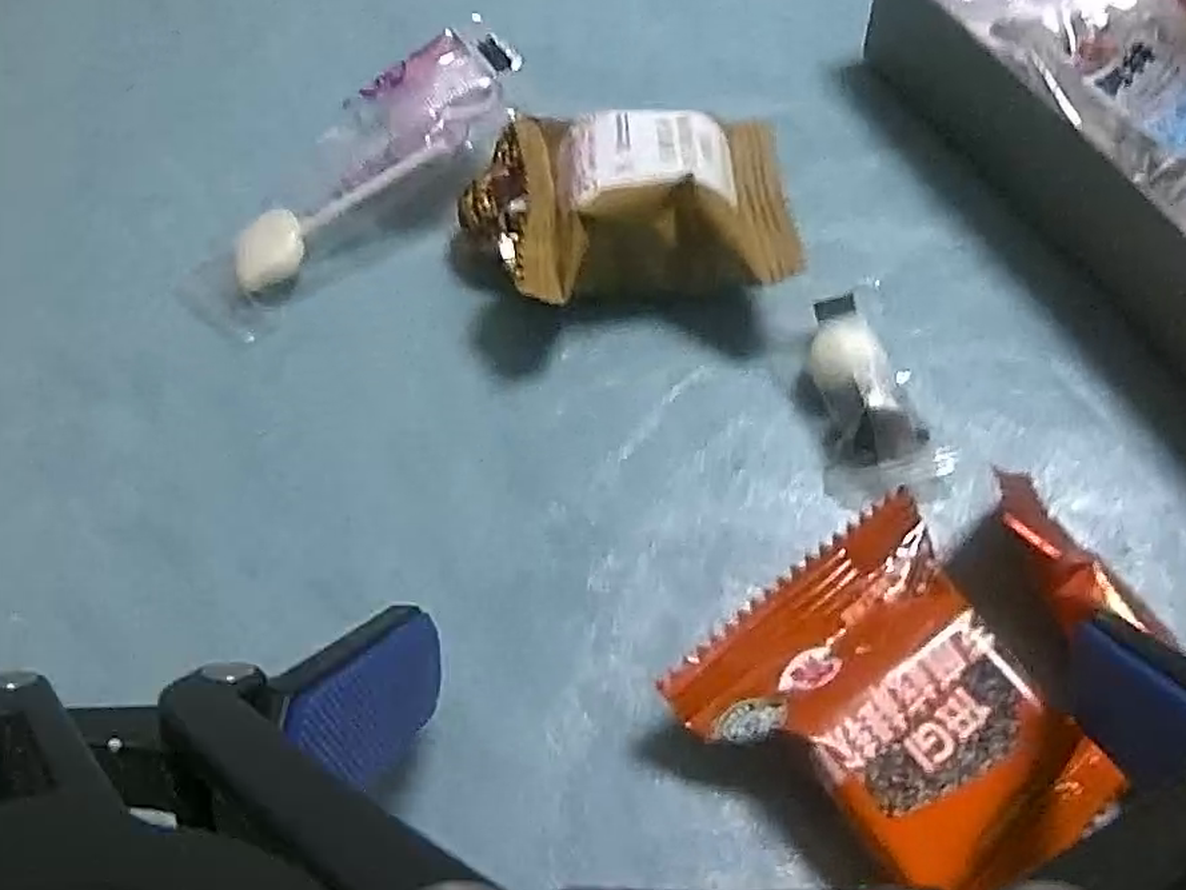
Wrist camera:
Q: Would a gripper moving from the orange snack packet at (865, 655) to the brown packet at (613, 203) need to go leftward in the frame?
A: Yes.
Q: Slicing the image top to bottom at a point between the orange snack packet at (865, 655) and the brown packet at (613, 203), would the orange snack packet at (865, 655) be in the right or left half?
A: Right.
